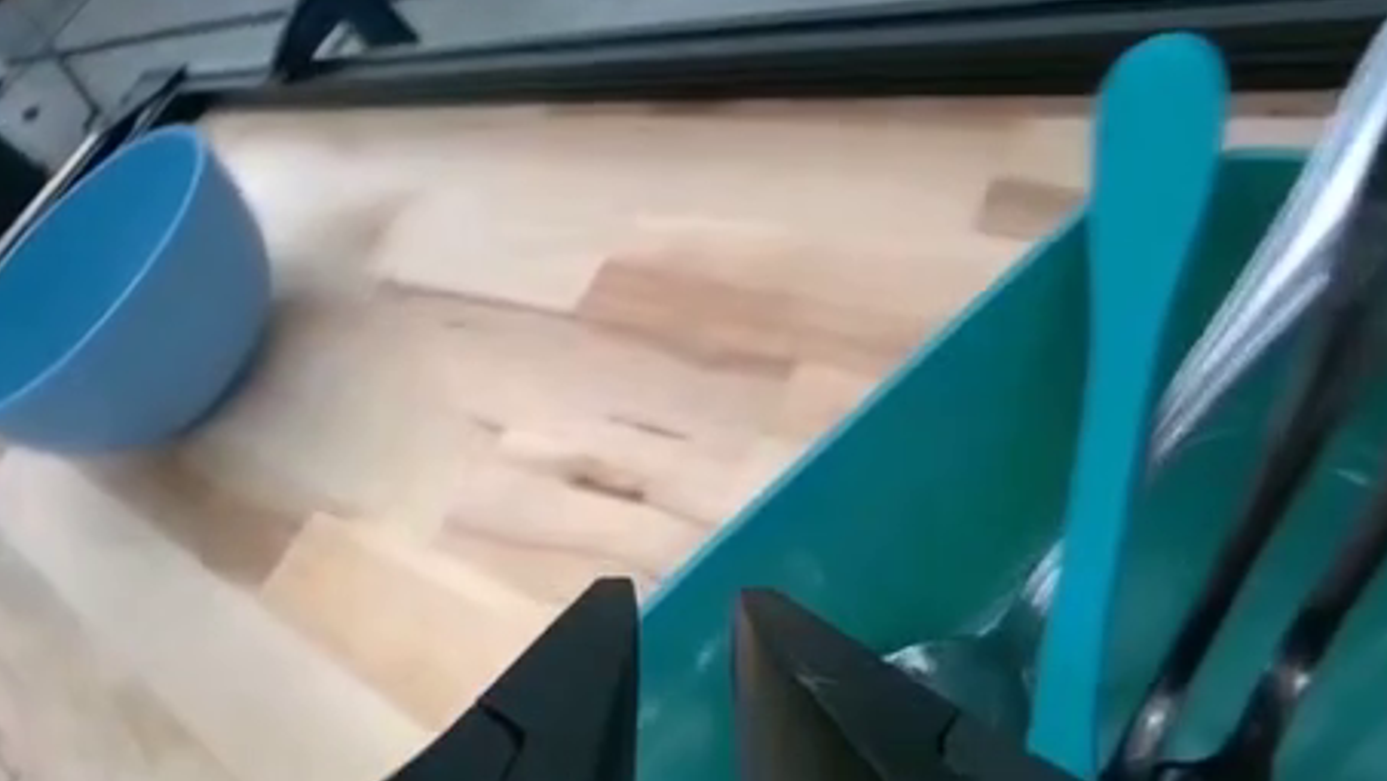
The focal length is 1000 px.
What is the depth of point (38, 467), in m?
0.481
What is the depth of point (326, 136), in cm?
51.1
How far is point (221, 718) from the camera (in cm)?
31.0
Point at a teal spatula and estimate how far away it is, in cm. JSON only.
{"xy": [1161, 99], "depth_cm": 15.7}
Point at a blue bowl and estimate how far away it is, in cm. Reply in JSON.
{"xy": [108, 338], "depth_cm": 34.4}
